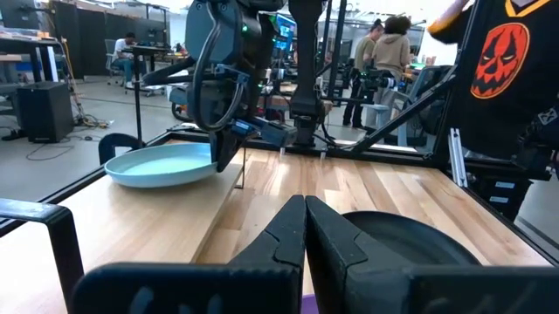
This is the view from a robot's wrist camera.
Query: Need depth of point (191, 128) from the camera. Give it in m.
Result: 0.827 m.
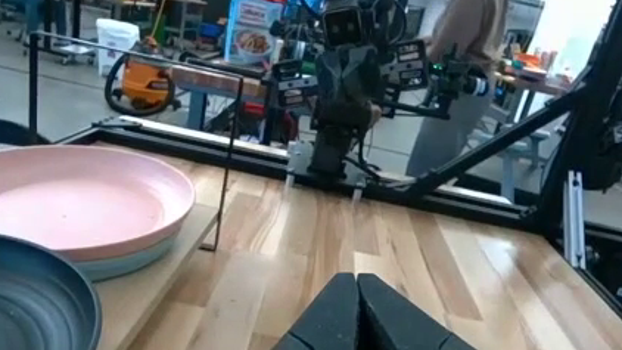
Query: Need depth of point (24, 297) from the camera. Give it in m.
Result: 0.267 m.
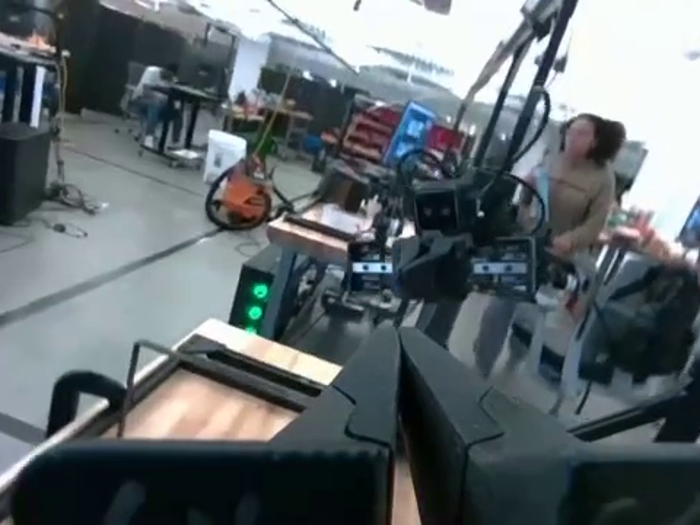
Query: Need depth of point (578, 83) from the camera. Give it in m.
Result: 4.330 m.
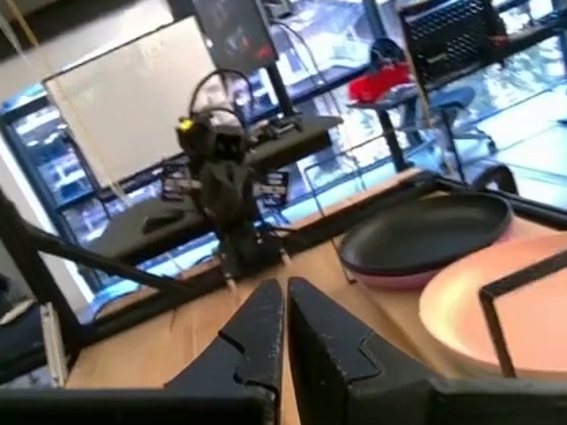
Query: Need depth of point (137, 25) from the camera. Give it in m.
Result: 3.311 m.
